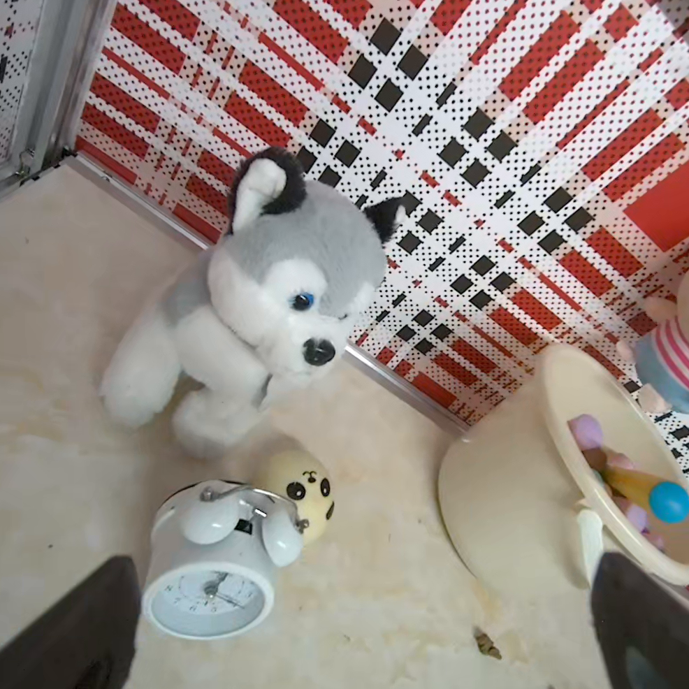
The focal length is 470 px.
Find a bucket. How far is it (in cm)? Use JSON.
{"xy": [531, 513], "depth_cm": 40.7}
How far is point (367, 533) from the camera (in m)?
0.43
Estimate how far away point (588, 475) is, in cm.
36.4
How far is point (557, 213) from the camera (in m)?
0.48
